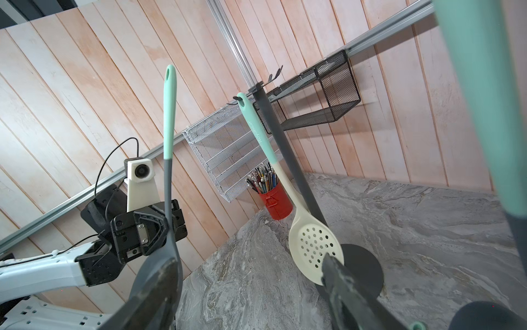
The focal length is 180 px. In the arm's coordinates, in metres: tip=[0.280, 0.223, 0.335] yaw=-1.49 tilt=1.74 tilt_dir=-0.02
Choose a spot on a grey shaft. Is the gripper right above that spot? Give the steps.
Grey shaft: at (264, 104)
Spot straight below the gripper: below the image
Error right in the image: about 0.052 m
Error up in the image: about 0.226 m
Image right, in the arm's axes = (cos(yaw), sin(yaw)) = (cos(-1.49), sin(-1.49)) = (0.081, -0.997)
Image up, in the arm's axes = (-sin(yaw), cos(yaw)) = (0.997, 0.081)
Move = error right * image right + error up * image up = 0.052 * (0.081, -0.997) + 0.226 * (0.997, 0.081) = (0.230, -0.034) m
New position = tip + move = (0.280, 0.223) + (0.230, -0.034) = (0.510, 0.189) m
Distance to move = sqrt(0.230^2 + (-0.034)^2) = 0.232 m
Lined up (within 0.02 m)? 0.232 >= 0.02, so no
